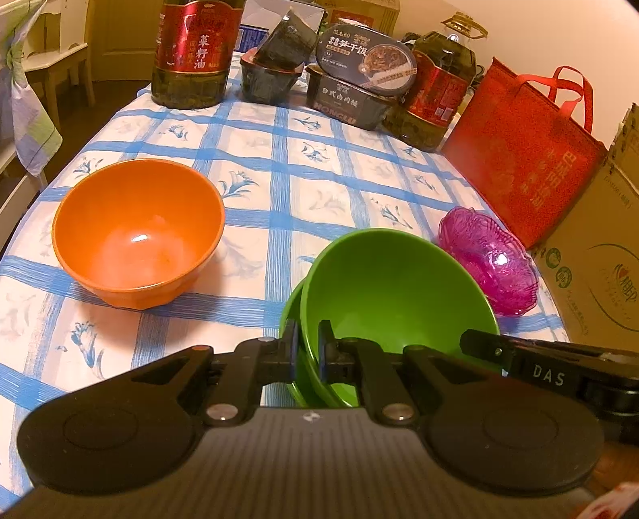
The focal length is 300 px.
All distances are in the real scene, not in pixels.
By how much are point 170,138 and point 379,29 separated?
137.8 cm

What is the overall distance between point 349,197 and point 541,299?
0.39 meters

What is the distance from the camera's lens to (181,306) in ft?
0.81

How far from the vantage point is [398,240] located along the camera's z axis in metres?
0.21

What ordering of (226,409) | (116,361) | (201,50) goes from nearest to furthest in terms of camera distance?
(226,409) < (116,361) < (201,50)

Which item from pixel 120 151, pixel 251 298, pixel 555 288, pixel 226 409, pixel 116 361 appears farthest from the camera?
pixel 555 288

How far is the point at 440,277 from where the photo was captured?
0.21 m

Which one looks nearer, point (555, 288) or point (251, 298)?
point (251, 298)

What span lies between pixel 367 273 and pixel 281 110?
1.502 feet

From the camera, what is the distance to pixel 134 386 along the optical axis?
0.203 ft

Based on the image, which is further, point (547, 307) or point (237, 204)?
point (547, 307)

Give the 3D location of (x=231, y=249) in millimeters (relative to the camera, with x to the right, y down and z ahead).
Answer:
(-91, -10, 302)

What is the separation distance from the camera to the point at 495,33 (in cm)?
112.0

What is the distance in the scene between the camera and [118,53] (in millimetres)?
1249

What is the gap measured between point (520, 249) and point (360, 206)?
0.27 meters

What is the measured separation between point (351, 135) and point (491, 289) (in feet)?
1.26

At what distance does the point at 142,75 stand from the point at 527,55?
7.371ft

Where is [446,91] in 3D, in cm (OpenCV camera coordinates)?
(27.5, -35.6, 52.6)

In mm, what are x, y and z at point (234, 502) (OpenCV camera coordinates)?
(-13, 40, 35)

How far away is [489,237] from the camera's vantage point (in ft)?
1.38

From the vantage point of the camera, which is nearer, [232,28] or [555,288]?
[232,28]

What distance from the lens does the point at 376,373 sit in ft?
0.27

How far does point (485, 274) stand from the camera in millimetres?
398
